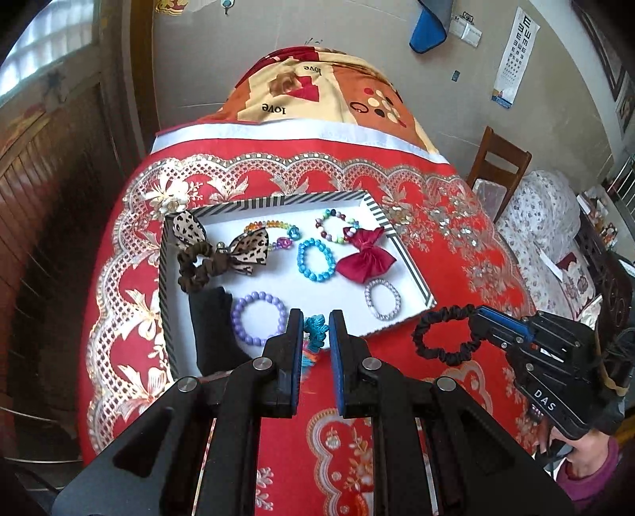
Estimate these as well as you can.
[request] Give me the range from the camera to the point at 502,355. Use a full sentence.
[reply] The point at 502,355 has a depth from the camera of 0.305 metres.
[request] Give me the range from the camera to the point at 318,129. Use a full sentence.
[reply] The point at 318,129 has a depth from the camera of 0.445 metres.
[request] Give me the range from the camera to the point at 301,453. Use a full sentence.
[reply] The point at 301,453 has a depth from the camera of 0.199 metres.
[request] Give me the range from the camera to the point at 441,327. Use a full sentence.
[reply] The point at 441,327 has a depth from the camera of 0.319 metres.
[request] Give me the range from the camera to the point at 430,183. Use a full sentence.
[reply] The point at 430,183 has a depth from the camera of 0.511 metres.
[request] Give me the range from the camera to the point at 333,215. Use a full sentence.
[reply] The point at 333,215 has a depth from the camera of 0.398 metres.
